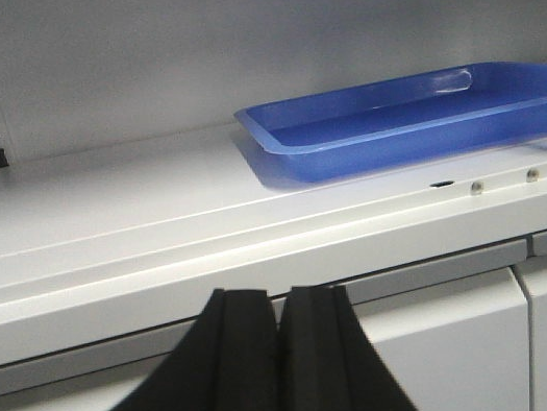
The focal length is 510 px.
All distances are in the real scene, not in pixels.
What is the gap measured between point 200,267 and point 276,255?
0.144 ft

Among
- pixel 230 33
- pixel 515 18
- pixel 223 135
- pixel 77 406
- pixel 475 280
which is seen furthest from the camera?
pixel 515 18

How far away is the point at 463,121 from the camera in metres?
0.376

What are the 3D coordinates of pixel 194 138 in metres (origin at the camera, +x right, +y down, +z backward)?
(-0.099, -0.084, -0.642)

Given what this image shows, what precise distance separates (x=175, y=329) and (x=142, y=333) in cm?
1.8

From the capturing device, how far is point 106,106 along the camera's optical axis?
0.672m

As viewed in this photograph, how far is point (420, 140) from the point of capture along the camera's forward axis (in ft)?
1.241

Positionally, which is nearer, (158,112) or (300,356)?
(300,356)

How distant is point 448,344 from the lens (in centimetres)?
33.2

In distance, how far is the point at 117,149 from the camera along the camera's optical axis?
649mm

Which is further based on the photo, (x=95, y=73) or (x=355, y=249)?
(x=95, y=73)

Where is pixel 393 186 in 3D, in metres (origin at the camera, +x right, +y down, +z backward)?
(0.081, -0.013, -0.348)

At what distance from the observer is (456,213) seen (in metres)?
0.310

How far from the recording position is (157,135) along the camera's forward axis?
0.695 m

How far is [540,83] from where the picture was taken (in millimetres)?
537

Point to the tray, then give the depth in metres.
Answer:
(394, 133), 0.369 metres

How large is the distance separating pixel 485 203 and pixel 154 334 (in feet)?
0.693

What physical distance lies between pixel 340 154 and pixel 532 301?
0.523 ft
